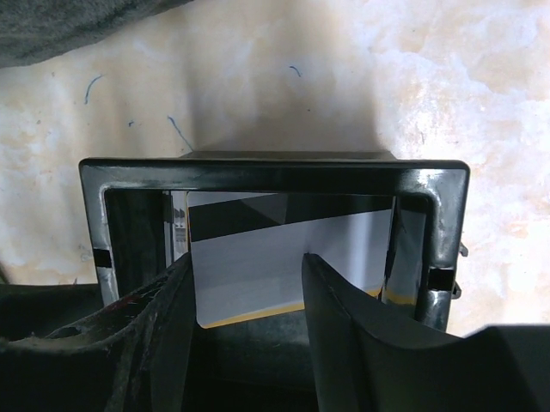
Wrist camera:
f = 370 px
Let me check the distance from the spot at [296, 86] to the spot at [351, 92]. (in inches) Reply in plain English.
As the crow flies, the spot at [296, 86] to the spot at [351, 92] is 1.0 in.
What's the depth of the spot at [45, 75] in this frame? (in inches) Reply in plain English.
Judging by eye, the spot at [45, 75] is 7.6 in from the camera.
How far does the spot at [351, 347] lie from the point of view of this shot? (in inches) Reply in plain English.
The picture puts the spot at [351, 347] at a depth of 3.0 in.
What is the distance between the spot at [386, 78] and the spot at [214, 134], measured point to point? (in inches) Reply in plain English.
A string stretched from the spot at [386, 78] to the spot at [214, 134] would measure 3.4 in.
Estimate depth: the spot at [386, 78]. (in inches) Reply in plain English.
The distance between the lens and the spot at [386, 78] is 6.7 in.
Which is closest to the camera between the spot at [214, 134] and the spot at [247, 285]? Reply in plain English.
For the spot at [214, 134] versus the spot at [247, 285], closer to the camera is the spot at [247, 285].
